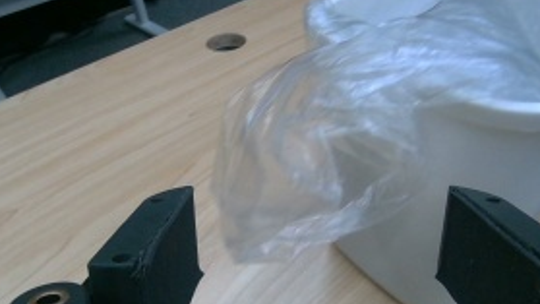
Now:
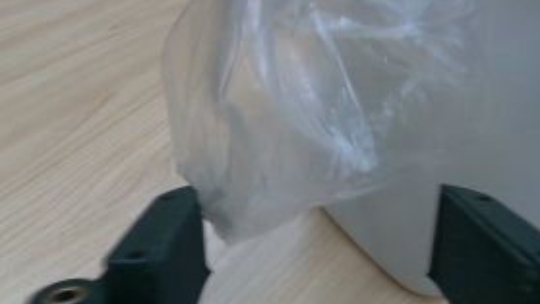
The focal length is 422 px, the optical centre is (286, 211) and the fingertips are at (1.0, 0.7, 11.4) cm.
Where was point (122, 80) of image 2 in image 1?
[199, 154]
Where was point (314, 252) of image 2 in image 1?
[335, 287]
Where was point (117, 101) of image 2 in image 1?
[195, 169]
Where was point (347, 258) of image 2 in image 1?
[362, 289]
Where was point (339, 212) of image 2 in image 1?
[353, 249]
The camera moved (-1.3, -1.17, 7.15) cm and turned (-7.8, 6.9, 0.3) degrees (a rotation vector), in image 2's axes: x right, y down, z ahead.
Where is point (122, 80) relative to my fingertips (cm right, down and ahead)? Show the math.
Match in image 1: (199, 154)
Lens distortion: small
With the camera's turn undone = (199, 154) rotated by (7.8, -6.9, -0.3) degrees = (140, 92)
Parallax in x = 140 - 122 = 18 px
Pixels from centre = 140 - 286 = -146 px
Depth = (focal length · move right - pixels from centre · move ahead) / parallax = (422 · (-1.3) - (-146) · 7.15) / 18 = (-548.6 - (-1043.9)) / 18 = 495.3 / 18 = 27.5 cm
Right of the camera ≈ -10.8 cm
Down from the camera ≈ -8.7 cm
Offset = (right, down, depth) - fingertips = (-10.8, -8.7, 27.5) - (1.0, 0.7, 11.4) = (-11.8, -9.4, 16.1) cm
Is that point where the fingertips would close? no
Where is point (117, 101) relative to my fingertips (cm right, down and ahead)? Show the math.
Match in image 1: (195, 169)
Lens distortion: small
With the camera's turn undone = (195, 169) rotated by (7.8, -6.9, -0.3) degrees = (137, 108)
Parallax in x = 137 - 117 = 20 px
Pixels from centre = 137 - 286 = -149 px
Depth = (focal length · move right - pixels from centre · move ahead) / parallax = (422 · (-1.3) - (-149) · 7.15) / 20 = (-548.6 - (-1065.35)) / 20 = 516.75 / 20 = 25.8 cm
Right of the camera = (x - centre x) · depth / focal length = (117 - 286) · 25.8 / 422 = -10.3 cm
Down from the camera = (y - centre y) · depth / focal length = (101 - 211) · 25.8 / 422 = -6.7 cm
Offset = (right, down, depth) - fingertips = (-10.3, -6.7, 25.8) - (1.0, 0.7, 11.4) = (-11.3, -7.4, 14.4) cm
Is that point where the fingertips would close? no
